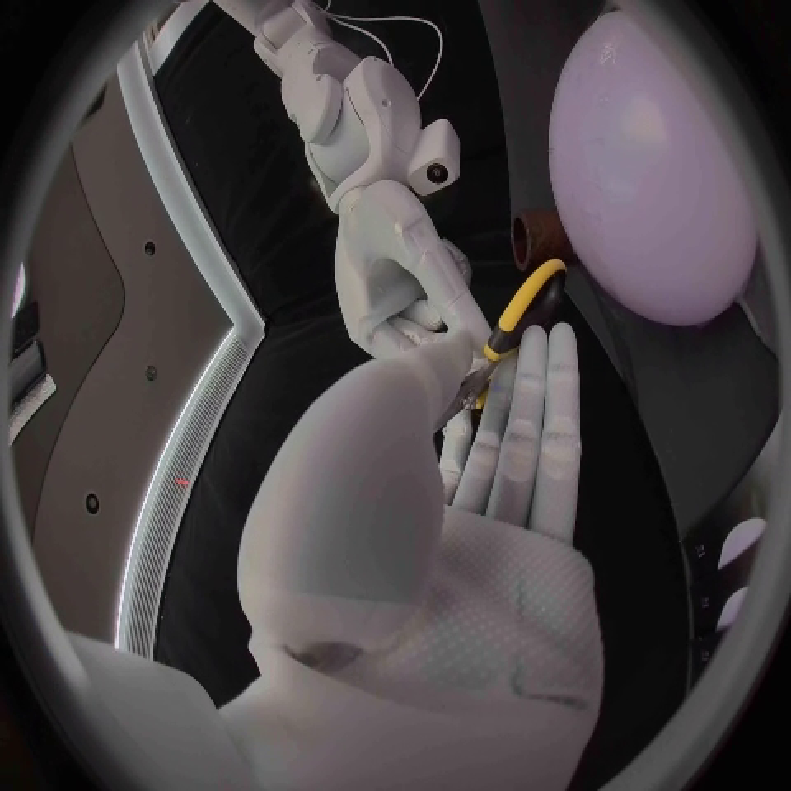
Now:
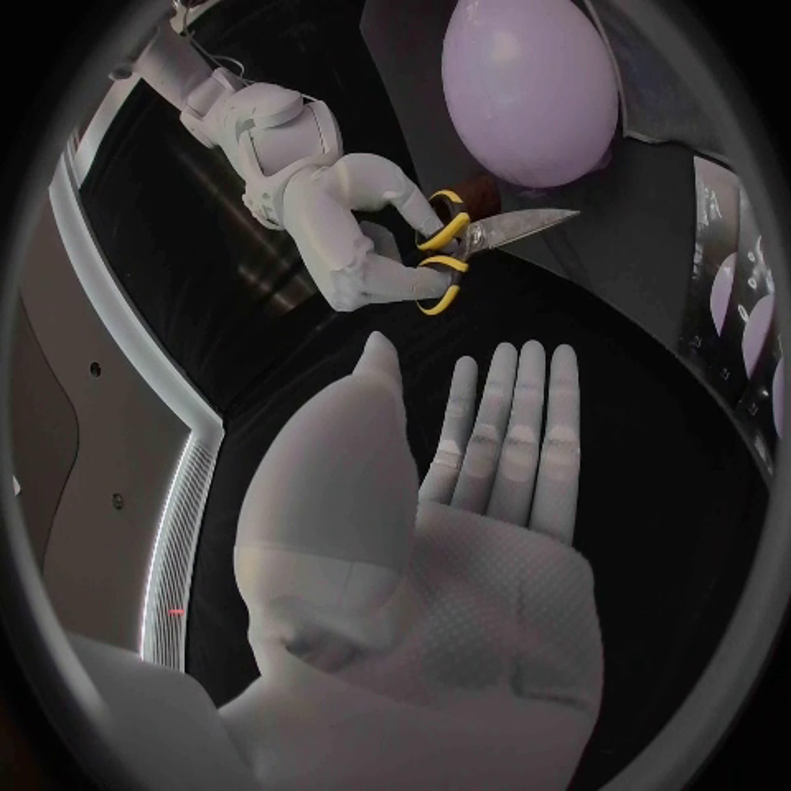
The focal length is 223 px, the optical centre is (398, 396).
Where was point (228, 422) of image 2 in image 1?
[270, 327]
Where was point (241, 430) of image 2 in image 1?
[280, 340]
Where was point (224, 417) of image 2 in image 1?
[267, 322]
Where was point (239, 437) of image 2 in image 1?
[277, 346]
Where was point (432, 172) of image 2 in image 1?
[524, 171]
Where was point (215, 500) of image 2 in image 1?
[241, 396]
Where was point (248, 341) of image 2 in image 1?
[304, 260]
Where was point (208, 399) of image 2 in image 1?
[256, 300]
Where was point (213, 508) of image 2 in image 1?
[238, 403]
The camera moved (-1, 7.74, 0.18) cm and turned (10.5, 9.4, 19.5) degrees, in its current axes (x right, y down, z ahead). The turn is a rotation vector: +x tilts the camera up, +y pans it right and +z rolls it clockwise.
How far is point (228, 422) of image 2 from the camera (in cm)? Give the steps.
Same point in image 1: (270, 327)
Lens distortion: too large to triangulate
Estimated depth ~ 143.5 cm
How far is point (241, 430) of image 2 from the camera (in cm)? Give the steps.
Same point in image 1: (280, 340)
Lens distortion: too large to triangulate
Estimated depth ~ 126.4 cm
